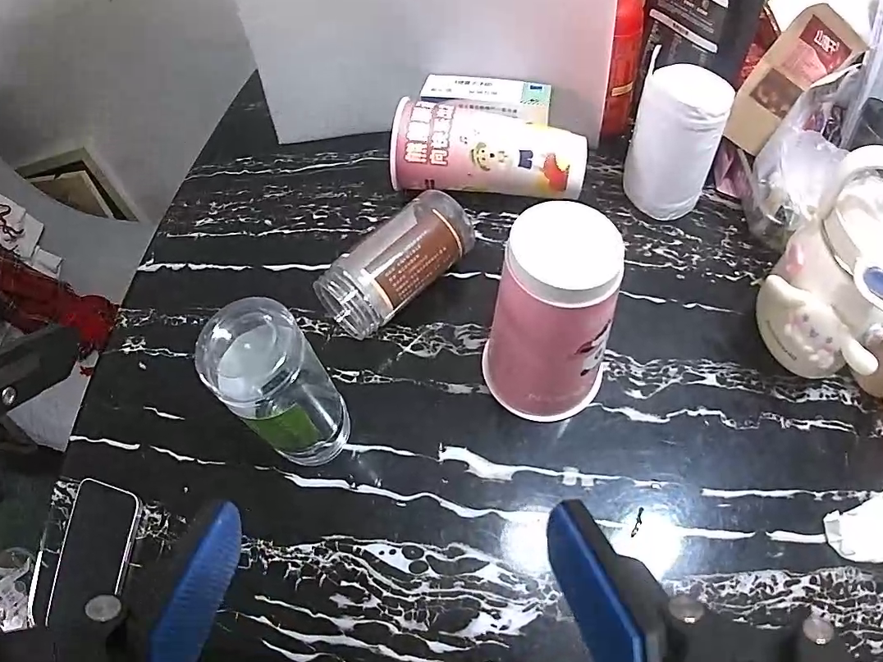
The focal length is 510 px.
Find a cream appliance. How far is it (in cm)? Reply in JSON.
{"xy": [812, 336], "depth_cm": 25.1}
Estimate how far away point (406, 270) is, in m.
0.35
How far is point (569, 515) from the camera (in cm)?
10.9
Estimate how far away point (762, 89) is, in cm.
30.6
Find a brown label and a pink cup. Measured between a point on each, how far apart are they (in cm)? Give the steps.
Brown label: at (429, 247), depth ≈ 36.0 cm
Pink cup: at (561, 273), depth ≈ 23.1 cm
Difference in the image plane ≈ 6.9 cm
Depth difference = 36.0 - 23.1 = 12.9 cm
Straight-line distance = sqrt(difference in the image plane^2 + depth difference^2) = sqrt(6.9^2 + 12.9^2) = 14.6 cm
